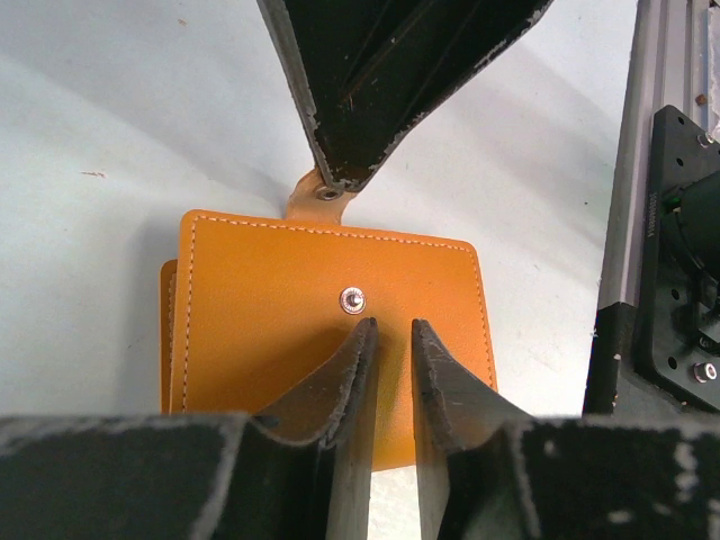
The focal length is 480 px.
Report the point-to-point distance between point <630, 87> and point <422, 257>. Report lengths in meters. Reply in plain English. A string stretched from point <630, 87> to point <422, 257> would measure 0.259 metres.
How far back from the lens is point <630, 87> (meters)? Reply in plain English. Point <630, 87> appears at a camera distance of 0.323 metres.
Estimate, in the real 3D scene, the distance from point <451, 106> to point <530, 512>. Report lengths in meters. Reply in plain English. Point <451, 106> and point <530, 512> are 0.234 metres apart.
